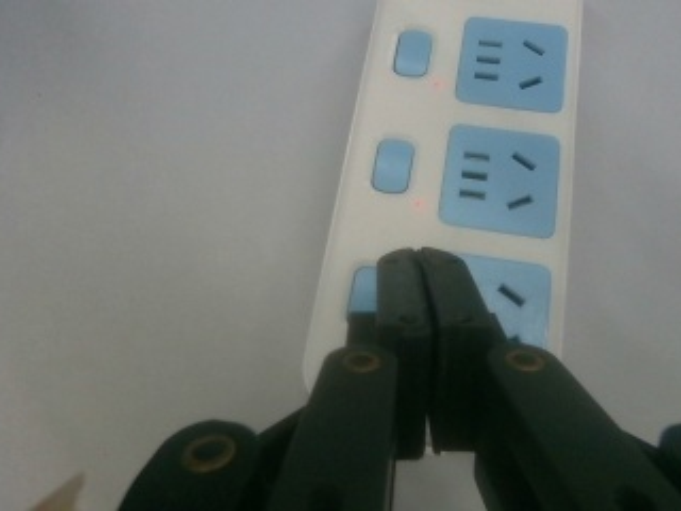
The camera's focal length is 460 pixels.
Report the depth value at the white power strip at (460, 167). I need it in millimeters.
Roughly 144 mm from the viewpoint.
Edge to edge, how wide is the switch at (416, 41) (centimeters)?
About 1.2 cm.
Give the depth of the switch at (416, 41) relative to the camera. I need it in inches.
I'd say 6.2 in.
